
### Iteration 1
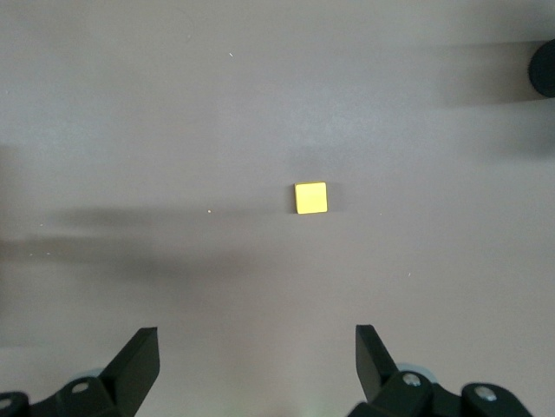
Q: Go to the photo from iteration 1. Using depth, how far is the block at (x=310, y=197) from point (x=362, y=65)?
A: 24.4 centimetres.

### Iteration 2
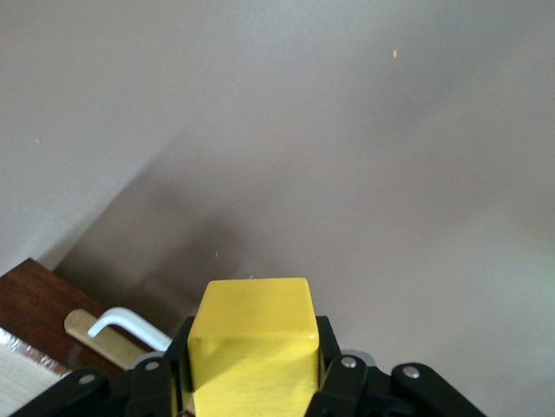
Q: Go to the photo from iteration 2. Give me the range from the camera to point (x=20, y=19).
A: 33.1 centimetres.
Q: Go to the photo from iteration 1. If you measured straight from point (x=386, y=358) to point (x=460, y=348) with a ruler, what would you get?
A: 66.3 centimetres.
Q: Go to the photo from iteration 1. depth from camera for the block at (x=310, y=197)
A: 56.4 centimetres.
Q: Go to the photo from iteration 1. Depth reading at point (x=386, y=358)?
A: 11.7 centimetres.
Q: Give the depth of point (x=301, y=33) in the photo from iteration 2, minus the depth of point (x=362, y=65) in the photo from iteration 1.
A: -22.0 centimetres.
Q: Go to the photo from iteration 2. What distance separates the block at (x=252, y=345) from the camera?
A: 12.9 centimetres.
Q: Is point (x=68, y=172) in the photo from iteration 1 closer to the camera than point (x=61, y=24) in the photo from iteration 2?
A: No.
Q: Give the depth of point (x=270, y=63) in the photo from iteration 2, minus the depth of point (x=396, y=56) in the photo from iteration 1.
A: -21.1 centimetres.
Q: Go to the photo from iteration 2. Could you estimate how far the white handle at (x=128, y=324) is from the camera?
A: 28.1 centimetres.
